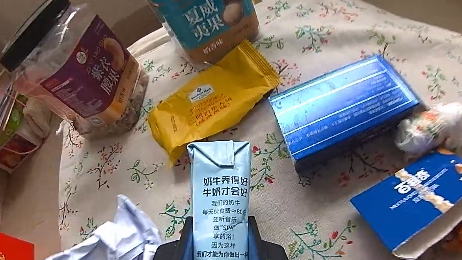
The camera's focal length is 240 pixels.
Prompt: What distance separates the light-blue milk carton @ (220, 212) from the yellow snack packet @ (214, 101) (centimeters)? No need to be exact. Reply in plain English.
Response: The real-world distance between the light-blue milk carton @ (220, 212) and the yellow snack packet @ (214, 101) is approximately 13 centimeters.

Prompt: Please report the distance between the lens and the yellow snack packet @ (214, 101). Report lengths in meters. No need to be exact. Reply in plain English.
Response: The yellow snack packet @ (214, 101) appears at a camera distance of 0.21 meters.

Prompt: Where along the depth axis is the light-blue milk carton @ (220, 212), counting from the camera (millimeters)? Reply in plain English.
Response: The light-blue milk carton @ (220, 212) lies at roughly 109 millimeters from the camera.

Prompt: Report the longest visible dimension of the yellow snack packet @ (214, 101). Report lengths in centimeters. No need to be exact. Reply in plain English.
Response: At its longest, the yellow snack packet @ (214, 101) measures roughly 13 centimeters.

